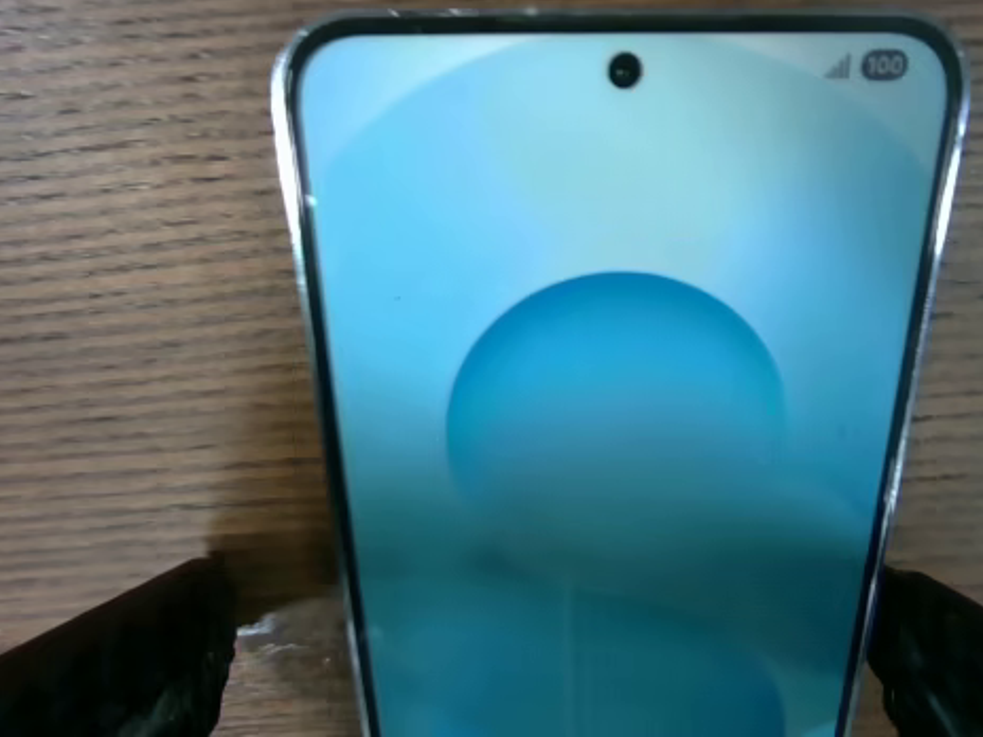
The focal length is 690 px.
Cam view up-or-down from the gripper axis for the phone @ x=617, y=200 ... Up.
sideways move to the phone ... Right 0.6 centimetres.
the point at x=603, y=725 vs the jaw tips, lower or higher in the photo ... Lower.
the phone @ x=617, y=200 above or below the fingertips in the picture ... Above.
